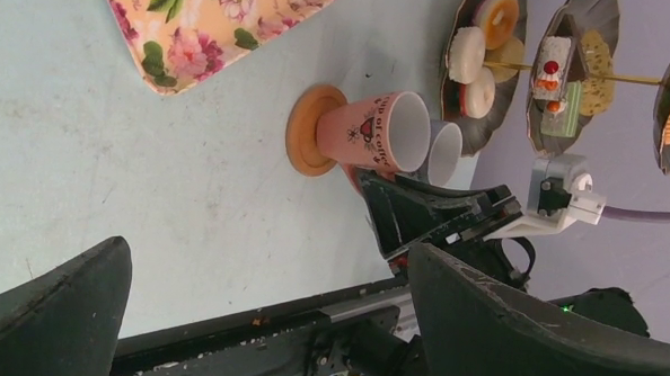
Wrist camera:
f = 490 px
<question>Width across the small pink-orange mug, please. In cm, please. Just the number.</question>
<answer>6.1</answer>
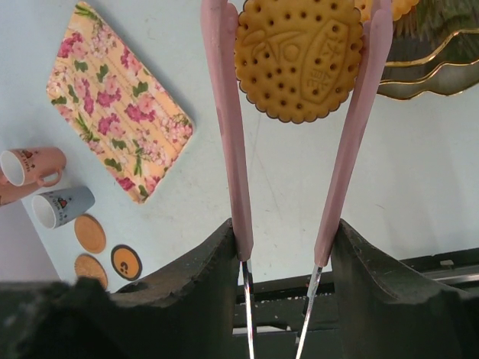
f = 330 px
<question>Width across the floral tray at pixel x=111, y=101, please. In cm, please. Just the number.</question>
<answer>29.3</answer>
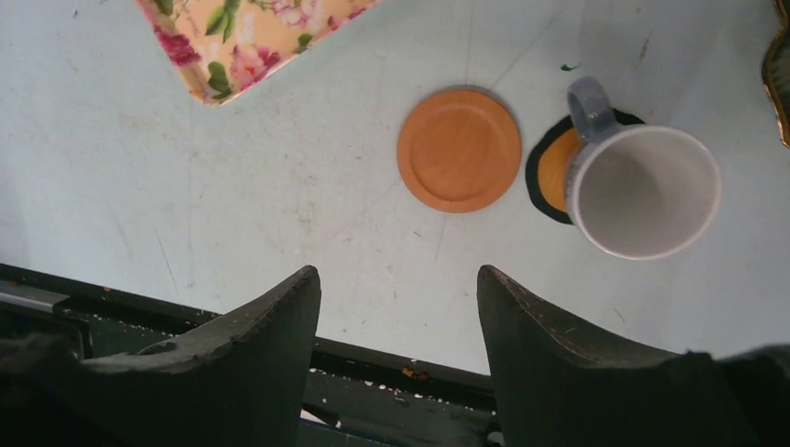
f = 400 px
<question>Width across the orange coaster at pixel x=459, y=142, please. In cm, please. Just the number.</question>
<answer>8.9</answer>
